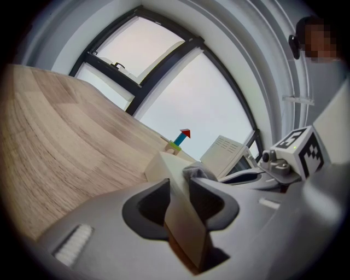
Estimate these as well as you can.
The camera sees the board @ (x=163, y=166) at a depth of 5 in.
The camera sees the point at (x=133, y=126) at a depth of 12 in.
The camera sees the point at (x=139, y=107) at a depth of 27 in.
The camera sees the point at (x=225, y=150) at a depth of 18 in.
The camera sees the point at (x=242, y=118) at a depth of 41 in.
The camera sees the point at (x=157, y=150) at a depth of 11 in.
